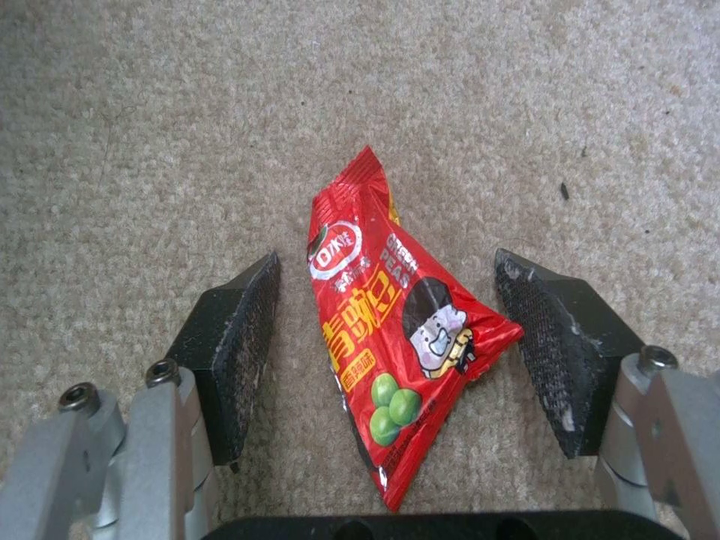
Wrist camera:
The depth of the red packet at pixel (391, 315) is 123 mm.
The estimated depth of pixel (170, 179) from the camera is 152 mm.
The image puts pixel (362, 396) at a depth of 119 mm.
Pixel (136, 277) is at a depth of 141 mm.
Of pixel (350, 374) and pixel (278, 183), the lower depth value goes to pixel (350, 374).
